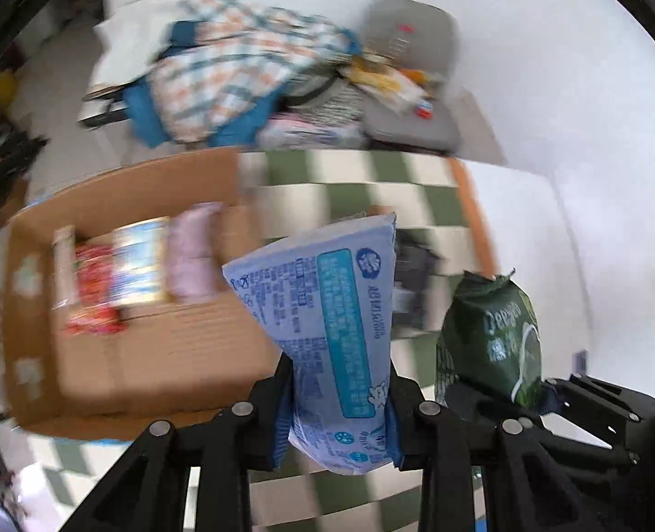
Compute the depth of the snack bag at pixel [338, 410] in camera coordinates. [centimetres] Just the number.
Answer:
8.9
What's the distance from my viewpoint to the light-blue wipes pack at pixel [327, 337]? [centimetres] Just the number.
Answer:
8.2
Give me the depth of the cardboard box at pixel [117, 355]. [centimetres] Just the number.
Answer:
25.3
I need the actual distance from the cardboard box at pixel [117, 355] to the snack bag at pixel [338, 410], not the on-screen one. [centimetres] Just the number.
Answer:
30.9
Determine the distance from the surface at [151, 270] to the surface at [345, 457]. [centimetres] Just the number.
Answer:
25.5
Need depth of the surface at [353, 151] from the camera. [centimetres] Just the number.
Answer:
40.7
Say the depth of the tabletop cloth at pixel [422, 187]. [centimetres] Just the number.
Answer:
41.9
